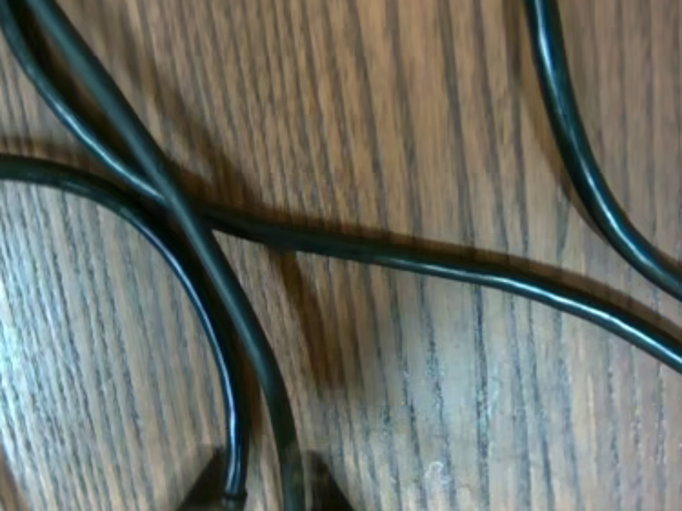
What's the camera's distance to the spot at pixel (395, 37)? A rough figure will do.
It's 11 cm away.

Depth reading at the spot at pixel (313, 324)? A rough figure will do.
It's 12 cm away.

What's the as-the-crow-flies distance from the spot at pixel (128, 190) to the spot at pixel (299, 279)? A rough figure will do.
Estimated: 4 cm.

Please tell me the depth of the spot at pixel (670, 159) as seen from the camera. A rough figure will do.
Roughly 12 cm.

